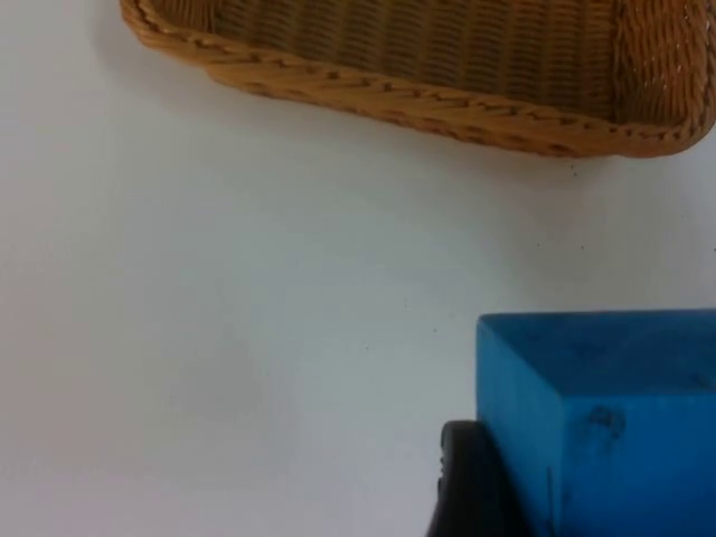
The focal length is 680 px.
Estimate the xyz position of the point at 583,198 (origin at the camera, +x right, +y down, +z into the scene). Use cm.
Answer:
(12.4, -4.7, 38.7)

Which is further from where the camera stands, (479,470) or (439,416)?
(439,416)

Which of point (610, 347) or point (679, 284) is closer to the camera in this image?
point (610, 347)

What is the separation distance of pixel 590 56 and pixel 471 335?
7.16 inches

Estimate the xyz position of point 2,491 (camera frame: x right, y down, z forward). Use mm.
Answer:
(-162, 95, 311)

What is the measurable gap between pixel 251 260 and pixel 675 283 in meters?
0.230

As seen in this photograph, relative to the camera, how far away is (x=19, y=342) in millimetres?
331

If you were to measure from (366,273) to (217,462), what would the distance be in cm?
11.9

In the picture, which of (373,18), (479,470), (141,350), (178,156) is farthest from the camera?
(373,18)

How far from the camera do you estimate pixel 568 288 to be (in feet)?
1.216

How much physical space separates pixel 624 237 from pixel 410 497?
185mm

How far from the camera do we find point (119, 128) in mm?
368

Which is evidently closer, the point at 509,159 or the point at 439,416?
the point at 439,416

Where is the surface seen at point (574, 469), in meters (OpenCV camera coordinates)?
(0.024, 0.022, 0.079)

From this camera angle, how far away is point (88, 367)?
33.1 centimetres

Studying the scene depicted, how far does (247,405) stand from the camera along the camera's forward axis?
1.097 feet

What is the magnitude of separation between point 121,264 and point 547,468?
11.90 inches

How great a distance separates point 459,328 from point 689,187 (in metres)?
0.163

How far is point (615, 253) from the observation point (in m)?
0.380

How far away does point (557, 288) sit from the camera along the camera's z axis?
370 millimetres

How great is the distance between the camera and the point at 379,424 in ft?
1.111

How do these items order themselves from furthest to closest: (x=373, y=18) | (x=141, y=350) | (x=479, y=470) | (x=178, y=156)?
(x=373, y=18), (x=178, y=156), (x=141, y=350), (x=479, y=470)

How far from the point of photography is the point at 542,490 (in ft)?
0.281
